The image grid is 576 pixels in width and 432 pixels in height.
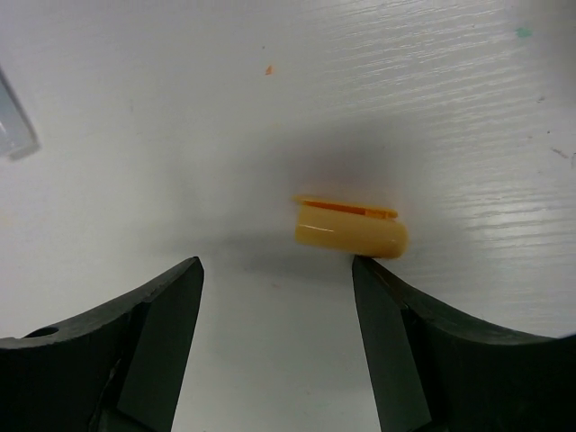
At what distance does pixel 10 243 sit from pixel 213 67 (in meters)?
0.152

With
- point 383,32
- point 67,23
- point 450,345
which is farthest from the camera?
point 67,23

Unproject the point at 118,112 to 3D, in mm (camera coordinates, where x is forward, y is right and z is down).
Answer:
(147, -71, -44)

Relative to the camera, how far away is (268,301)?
0.168 meters

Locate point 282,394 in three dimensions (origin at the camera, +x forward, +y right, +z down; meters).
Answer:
(0.189, -0.004, 0.094)

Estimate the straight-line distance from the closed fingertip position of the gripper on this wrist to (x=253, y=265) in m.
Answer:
0.017

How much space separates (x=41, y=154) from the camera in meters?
0.163

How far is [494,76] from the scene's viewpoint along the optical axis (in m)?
0.114

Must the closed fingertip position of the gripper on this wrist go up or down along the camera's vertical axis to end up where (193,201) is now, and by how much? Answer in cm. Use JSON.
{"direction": "up", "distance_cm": 2.7}

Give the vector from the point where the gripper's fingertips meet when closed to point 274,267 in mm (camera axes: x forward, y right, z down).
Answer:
(11, -2, 3)

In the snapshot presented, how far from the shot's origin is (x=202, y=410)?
20.9 centimetres

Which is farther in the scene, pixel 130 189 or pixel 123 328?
pixel 130 189

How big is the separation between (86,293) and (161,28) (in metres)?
0.142

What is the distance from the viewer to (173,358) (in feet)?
0.371

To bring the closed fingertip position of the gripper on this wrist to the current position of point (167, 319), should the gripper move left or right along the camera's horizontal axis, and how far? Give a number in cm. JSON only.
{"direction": "left", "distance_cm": 3.2}

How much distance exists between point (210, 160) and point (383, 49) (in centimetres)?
7.7

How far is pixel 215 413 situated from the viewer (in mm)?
207

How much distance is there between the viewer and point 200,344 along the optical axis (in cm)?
18.8

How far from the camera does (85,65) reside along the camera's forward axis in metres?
0.142

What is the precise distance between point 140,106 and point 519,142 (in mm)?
142

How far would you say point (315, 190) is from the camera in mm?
142

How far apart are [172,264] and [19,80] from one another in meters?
0.103

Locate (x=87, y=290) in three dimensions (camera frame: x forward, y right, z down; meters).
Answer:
(0.190, -0.109, 0.039)

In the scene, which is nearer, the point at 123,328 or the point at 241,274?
the point at 123,328

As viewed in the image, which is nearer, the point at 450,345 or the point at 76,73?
the point at 450,345

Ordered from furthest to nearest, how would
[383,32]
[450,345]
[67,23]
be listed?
[67,23] → [383,32] → [450,345]

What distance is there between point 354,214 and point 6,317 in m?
0.219
